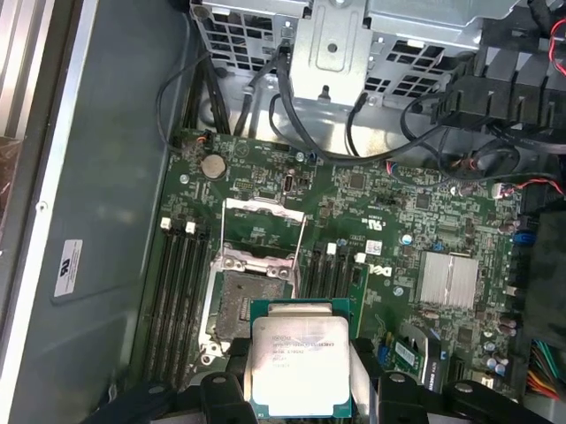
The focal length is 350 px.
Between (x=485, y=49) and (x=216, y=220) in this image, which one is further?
(x=216, y=220)

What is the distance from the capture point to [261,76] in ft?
1.008

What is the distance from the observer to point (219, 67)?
316 mm

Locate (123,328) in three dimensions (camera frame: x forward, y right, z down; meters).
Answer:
(0.274, -0.124, 0.088)

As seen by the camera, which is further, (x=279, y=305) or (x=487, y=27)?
(x=487, y=27)

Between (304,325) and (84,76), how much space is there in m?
0.153

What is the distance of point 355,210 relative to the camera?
11.78 inches

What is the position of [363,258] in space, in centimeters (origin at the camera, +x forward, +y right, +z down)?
(27.3, 6.5, 3.3)

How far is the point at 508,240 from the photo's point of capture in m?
0.297

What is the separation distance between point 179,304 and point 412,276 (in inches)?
7.72

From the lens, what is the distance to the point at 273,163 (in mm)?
302

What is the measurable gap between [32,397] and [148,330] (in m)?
0.113

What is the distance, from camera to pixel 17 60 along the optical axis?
334 millimetres

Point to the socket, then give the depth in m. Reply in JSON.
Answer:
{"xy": [240, 305], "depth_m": 0.291}

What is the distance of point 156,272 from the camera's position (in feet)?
0.972

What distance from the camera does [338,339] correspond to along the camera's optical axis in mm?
153

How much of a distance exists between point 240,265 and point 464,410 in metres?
0.209

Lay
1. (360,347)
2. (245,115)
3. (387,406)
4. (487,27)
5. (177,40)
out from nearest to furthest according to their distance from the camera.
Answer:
1. (387,406)
2. (360,347)
3. (487,27)
4. (177,40)
5. (245,115)
